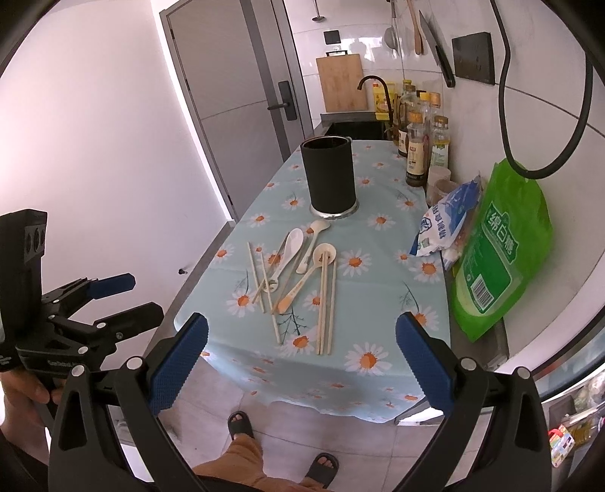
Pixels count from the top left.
Question: Which sits in front relative to the camera, the chopstick located at (248, 243) or the black cup located at (326, 156)?
Answer: The black cup.

Question: Distance, the green bag located at (484, 287) to the black cup located at (326, 156)?
Answer: Around 356 mm.

Question: Estimate the distance between the camera and the round beige spoon located at (318, 226).
Answer: Around 490 mm.

Question: Is the width of the black cup located at (326, 156) above 54 mm? Yes or no?
Answer: Yes.

Question: Could you estimate how far the green bag located at (484, 287) is from the camera?
Answer: Around 222 mm.

